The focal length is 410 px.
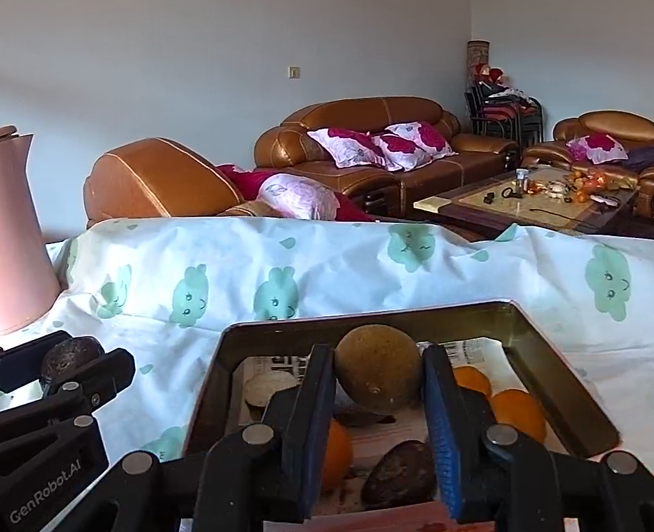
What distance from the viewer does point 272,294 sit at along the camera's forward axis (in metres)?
0.349

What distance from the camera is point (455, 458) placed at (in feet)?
0.240

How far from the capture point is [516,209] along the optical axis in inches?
61.70

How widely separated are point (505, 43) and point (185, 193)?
13.565 feet

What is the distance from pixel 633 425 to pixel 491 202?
163.1cm

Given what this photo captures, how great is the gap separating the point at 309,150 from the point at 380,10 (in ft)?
5.709

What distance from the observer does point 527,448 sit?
0.069 meters

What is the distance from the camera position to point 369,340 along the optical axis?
0.387 ft

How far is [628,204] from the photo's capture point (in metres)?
1.638

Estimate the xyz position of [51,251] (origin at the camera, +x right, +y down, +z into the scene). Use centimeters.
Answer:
(-40.9, -1.7, 49.5)

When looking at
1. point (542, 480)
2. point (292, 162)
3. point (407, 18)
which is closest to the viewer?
point (542, 480)

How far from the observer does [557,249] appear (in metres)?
0.300

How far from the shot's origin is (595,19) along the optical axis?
2.855 metres

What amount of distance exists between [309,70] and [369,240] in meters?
2.898

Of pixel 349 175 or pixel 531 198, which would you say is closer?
pixel 531 198

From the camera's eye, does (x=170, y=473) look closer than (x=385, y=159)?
Yes

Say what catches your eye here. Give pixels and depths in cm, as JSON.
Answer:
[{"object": "tan round fruit", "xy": [378, 369], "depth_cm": 11.2}, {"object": "pink tin box", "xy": [561, 379], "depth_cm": 19.3}]

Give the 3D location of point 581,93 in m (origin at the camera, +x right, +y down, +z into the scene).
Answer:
(2.577, -1.791, 3.273)
